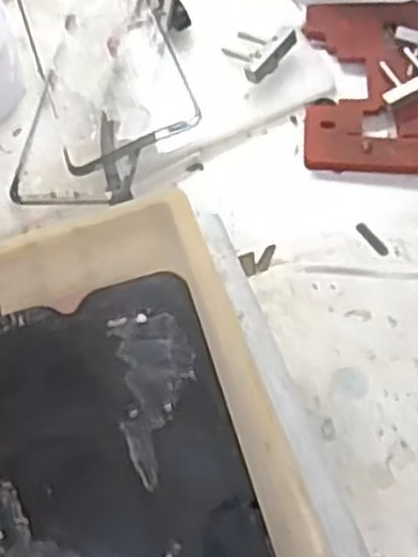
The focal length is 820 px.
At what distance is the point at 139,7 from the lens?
0.442 metres

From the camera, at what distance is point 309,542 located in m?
0.220

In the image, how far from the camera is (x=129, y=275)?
24.6 cm

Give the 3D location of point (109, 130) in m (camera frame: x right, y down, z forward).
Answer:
(-0.051, -0.077, 0.417)

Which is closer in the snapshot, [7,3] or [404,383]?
[404,383]

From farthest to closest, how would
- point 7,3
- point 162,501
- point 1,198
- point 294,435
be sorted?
point 7,3 → point 1,198 → point 294,435 → point 162,501

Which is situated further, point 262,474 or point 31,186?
point 31,186

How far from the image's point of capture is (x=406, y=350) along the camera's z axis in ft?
1.319

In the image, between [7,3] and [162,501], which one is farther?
[7,3]

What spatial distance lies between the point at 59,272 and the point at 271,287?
178 mm

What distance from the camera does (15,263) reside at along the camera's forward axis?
0.246m

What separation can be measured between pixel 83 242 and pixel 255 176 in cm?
19.9

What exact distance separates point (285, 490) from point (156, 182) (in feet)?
0.773

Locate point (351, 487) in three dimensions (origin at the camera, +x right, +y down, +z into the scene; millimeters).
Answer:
(59, 87, 377)

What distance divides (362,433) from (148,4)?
0.810 ft

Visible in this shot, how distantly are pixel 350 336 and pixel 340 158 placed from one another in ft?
0.310

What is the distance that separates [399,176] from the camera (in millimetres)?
438

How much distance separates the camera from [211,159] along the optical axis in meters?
0.438

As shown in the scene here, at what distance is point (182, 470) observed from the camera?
0.736 ft

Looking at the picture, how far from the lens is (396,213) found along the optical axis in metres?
0.429

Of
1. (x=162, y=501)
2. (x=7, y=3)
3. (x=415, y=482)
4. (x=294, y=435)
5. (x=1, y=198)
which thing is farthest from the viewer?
(x=7, y=3)

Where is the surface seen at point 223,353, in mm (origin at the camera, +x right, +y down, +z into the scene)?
(4, 20, 236)

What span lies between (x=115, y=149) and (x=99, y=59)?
0.063 metres
